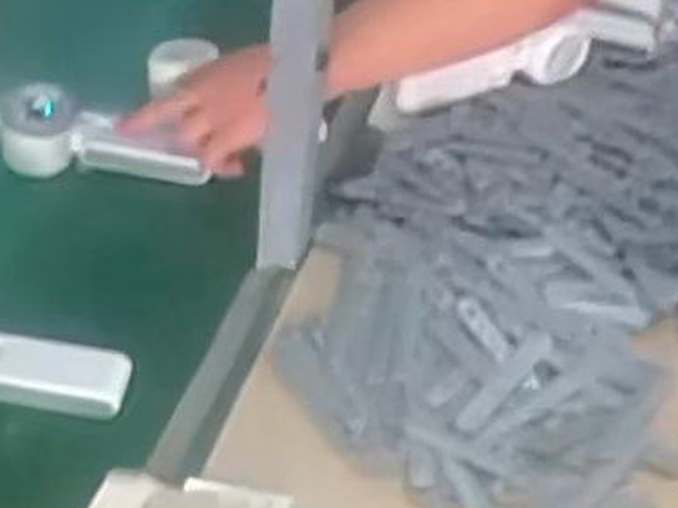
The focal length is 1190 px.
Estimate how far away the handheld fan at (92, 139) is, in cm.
93.5
